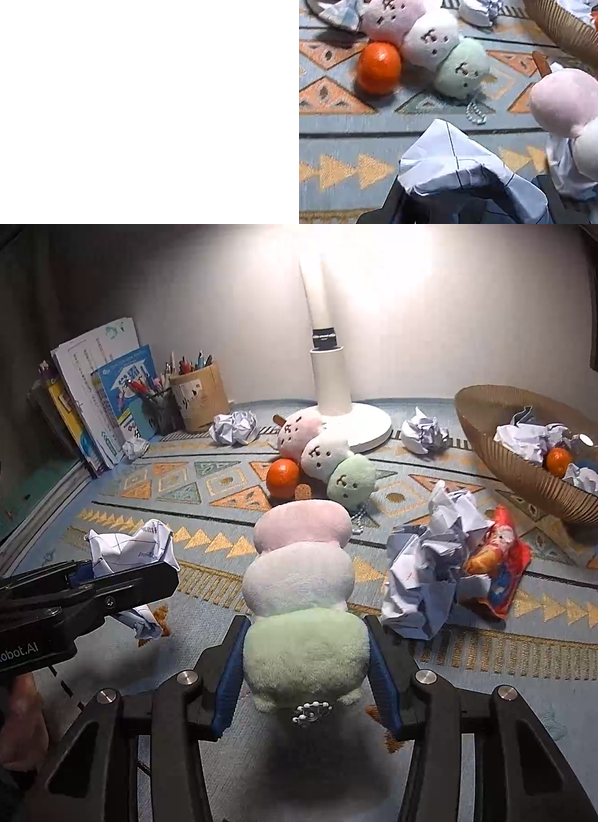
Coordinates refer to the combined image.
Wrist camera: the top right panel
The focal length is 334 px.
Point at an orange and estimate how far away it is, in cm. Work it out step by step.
Location: (380, 67)
Edge pixels: (377, 96), (380, 41)
Size in the image = √((380 − 377)² + (96 − 41)²) = 55 px
Physical size ≈ 4.2 cm
Depth = focal length × physical size / size in the image = 334 × 4.2 / 55 = 25.5 cm
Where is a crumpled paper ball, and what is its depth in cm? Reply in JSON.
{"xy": [475, 207], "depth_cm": 9.9}
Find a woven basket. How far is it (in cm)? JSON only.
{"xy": [545, 6], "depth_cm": 34.1}
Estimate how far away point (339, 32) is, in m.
0.30
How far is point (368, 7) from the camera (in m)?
0.24
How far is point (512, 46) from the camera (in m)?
0.38
